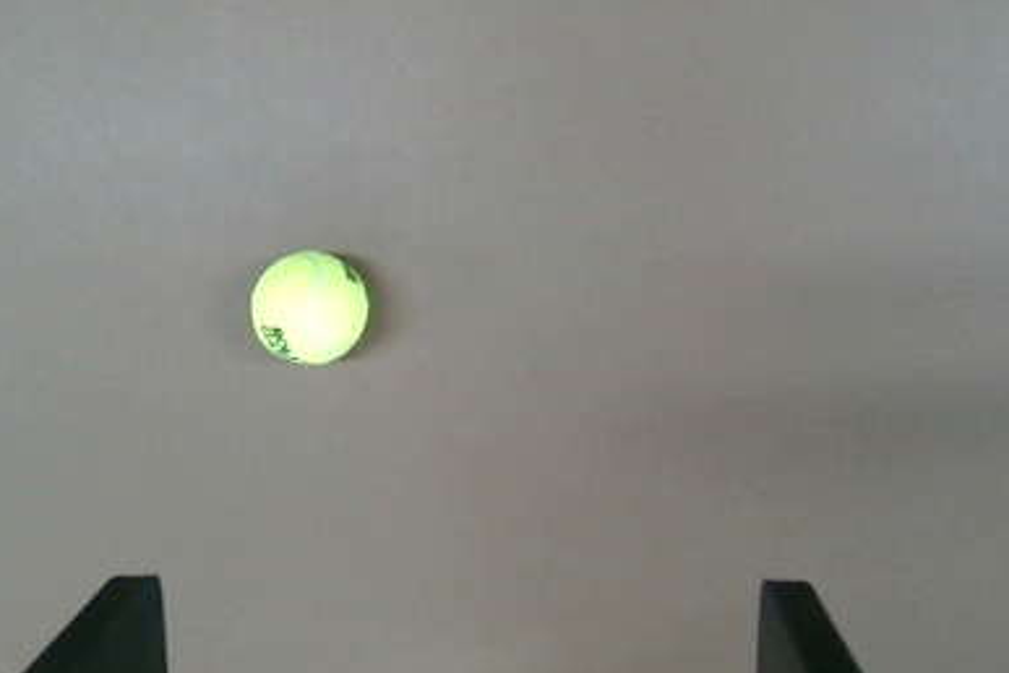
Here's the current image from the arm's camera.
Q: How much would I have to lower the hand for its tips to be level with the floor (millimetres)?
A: 475 mm.
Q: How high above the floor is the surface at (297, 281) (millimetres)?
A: 51 mm.
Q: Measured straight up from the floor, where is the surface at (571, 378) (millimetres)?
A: 0 mm.
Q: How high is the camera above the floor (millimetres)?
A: 635 mm.
